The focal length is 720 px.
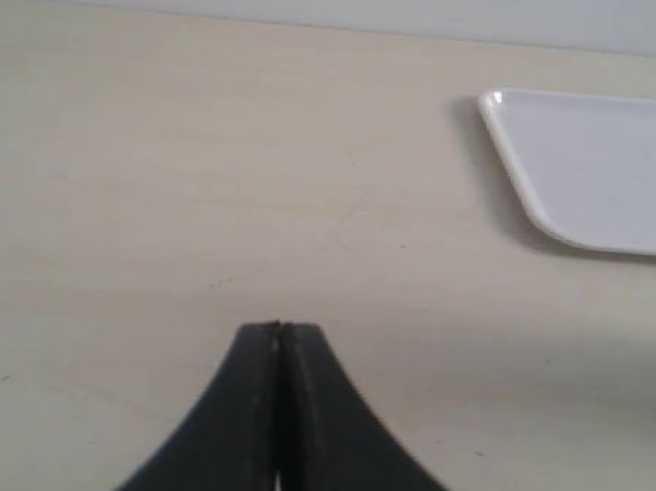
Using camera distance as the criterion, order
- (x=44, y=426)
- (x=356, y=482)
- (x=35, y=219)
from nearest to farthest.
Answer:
(x=356, y=482) → (x=44, y=426) → (x=35, y=219)

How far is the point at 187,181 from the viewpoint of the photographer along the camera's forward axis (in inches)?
18.98

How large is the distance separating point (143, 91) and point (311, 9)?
219mm

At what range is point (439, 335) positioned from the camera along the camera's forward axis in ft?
1.307

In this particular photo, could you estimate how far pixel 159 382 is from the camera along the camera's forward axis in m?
0.353

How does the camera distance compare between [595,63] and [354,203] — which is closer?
[354,203]

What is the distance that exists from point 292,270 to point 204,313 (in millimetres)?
62

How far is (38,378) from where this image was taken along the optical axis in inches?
13.64

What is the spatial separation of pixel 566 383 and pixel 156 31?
0.482 metres

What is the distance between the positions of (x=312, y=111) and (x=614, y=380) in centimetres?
30.2

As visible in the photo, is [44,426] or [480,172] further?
[480,172]

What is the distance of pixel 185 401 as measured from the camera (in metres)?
0.347

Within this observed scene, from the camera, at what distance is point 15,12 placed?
660 mm

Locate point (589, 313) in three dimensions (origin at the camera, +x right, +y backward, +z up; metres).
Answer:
(0.148, -0.427, -0.038)

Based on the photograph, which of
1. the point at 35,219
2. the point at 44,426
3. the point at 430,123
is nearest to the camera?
the point at 44,426

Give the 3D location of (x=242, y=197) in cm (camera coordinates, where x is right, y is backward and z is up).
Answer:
(-5.7, -47.6, 3.2)

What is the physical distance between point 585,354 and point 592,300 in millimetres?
47

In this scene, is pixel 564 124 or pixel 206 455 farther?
pixel 564 124

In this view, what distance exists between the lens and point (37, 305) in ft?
1.252

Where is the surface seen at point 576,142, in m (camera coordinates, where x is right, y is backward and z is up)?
(0.195, -0.577, 0.082)

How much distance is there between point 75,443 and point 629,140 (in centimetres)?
47.3

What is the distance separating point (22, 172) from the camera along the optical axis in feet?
1.542

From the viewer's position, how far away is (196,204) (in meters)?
0.464
